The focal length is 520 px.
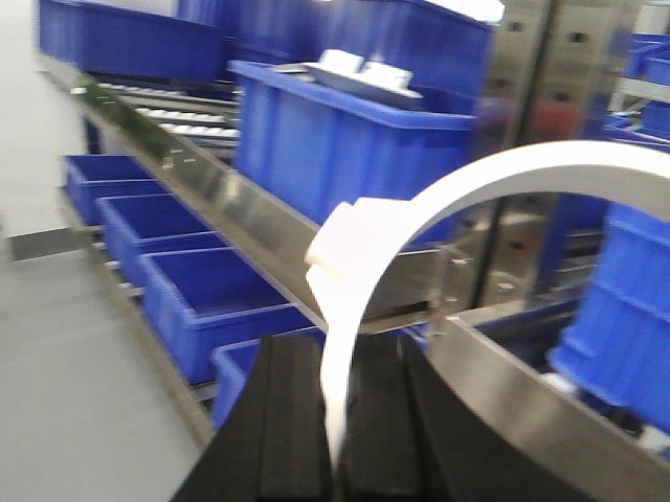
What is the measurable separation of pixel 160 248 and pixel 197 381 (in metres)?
0.407

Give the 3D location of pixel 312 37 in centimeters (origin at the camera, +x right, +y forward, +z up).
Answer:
(-5.2, 107.1, 40.1)

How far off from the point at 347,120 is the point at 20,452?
1395 millimetres

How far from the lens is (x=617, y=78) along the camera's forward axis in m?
0.487

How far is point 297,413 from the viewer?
0.088m

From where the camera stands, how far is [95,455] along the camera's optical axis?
1419 mm

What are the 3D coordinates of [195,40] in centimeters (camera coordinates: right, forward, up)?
(-36.6, 134.7, 49.5)

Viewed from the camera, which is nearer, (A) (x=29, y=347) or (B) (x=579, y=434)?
(B) (x=579, y=434)

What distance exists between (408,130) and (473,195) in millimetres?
415

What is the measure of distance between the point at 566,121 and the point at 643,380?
243 millimetres

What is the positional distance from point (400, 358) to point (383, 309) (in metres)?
0.517

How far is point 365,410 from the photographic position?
8.9 cm

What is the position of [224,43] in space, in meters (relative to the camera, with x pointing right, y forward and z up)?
(-0.294, 1.362, 0.493)

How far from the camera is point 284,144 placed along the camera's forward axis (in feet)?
2.199

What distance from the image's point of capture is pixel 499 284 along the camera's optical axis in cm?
57.1

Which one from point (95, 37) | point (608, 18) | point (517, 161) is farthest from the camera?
point (95, 37)

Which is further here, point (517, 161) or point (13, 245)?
point (13, 245)

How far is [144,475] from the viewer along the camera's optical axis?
1373 millimetres

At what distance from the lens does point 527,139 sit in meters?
0.535

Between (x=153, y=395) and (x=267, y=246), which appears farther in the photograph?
(x=153, y=395)

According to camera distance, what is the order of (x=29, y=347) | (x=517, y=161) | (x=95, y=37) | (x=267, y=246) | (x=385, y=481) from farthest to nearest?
(x=29, y=347) → (x=95, y=37) → (x=267, y=246) → (x=517, y=161) → (x=385, y=481)

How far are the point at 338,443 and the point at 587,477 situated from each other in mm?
301

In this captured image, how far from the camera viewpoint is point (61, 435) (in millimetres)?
1469
